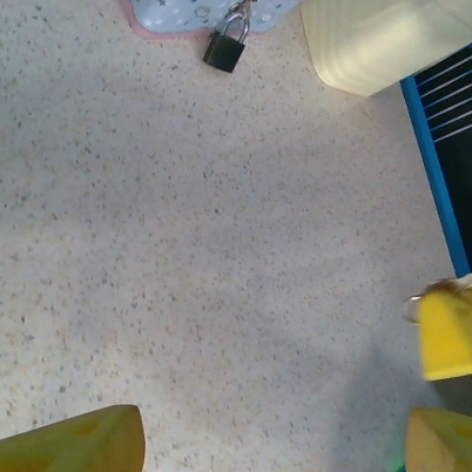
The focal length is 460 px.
How far apart sideways are the gripper tips and the padlock, and in what direction, in centimetres? Leave out the unit. Use signs: + is left.
=> 4.6
Based on the wrist camera, what up or down move of the end effector aligns it with the padlock, in centimetres? Leave out the unit. Use signs: + is up.
=> 5.6
Please estimate how far the padlock lies ahead of the gripper tips along its pointing axis. I need it in centimetres. Leave out the unit.
=> 37.6
